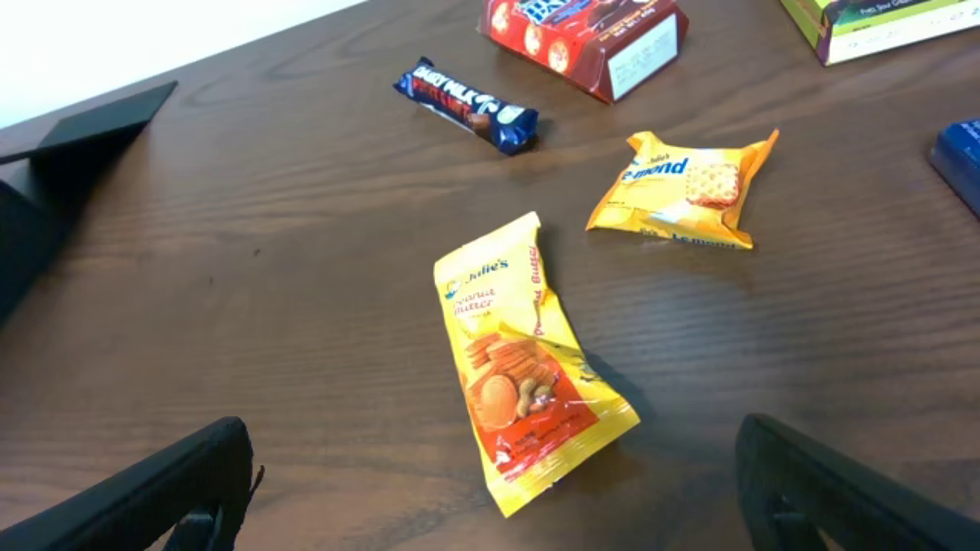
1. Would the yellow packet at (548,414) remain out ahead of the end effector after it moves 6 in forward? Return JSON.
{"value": false}
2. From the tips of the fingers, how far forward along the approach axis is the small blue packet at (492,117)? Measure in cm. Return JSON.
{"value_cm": 25.4}
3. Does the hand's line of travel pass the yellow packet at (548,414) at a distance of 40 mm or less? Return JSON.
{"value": false}
